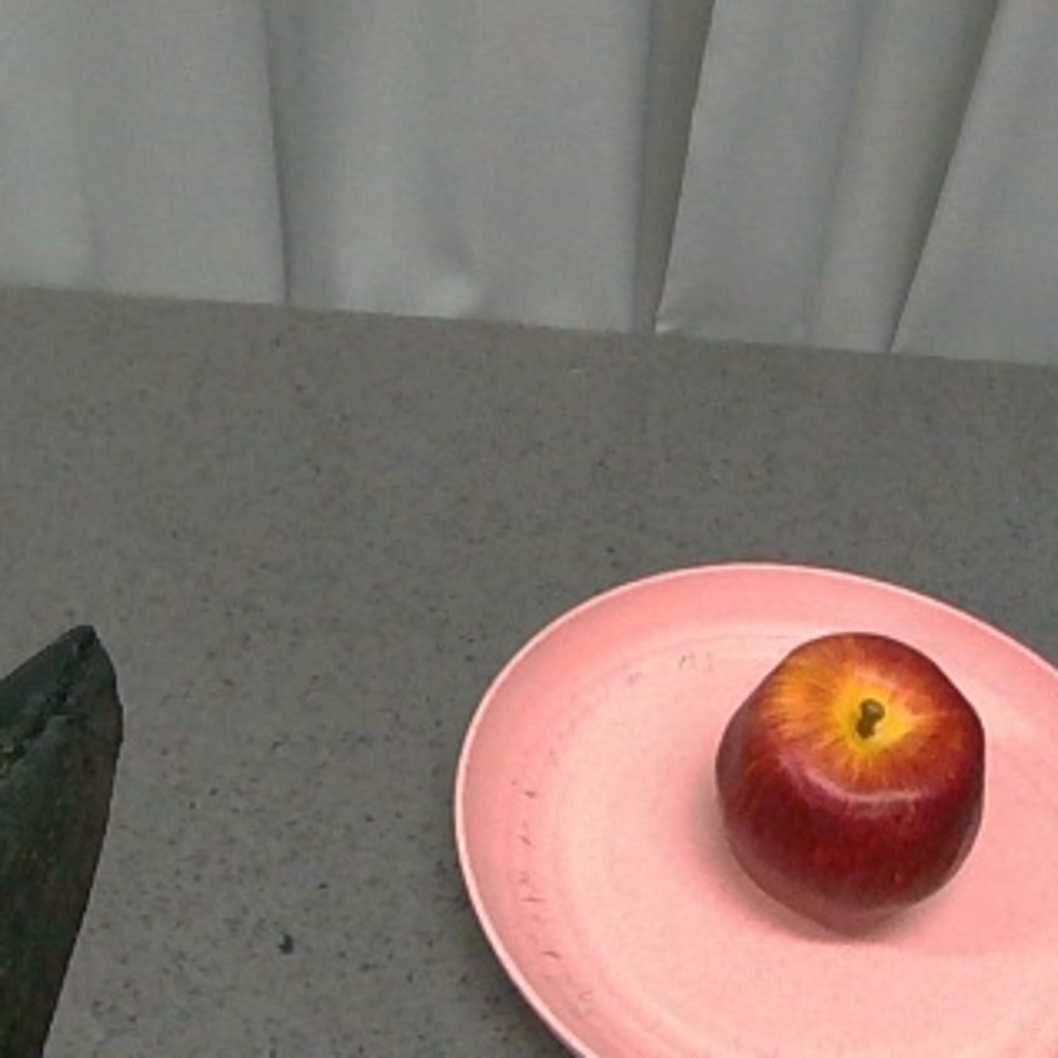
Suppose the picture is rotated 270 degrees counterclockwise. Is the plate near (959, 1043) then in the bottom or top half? bottom
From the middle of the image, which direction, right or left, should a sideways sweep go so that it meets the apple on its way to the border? right
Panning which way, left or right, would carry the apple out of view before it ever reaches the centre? left
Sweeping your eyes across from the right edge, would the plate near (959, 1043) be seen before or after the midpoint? before
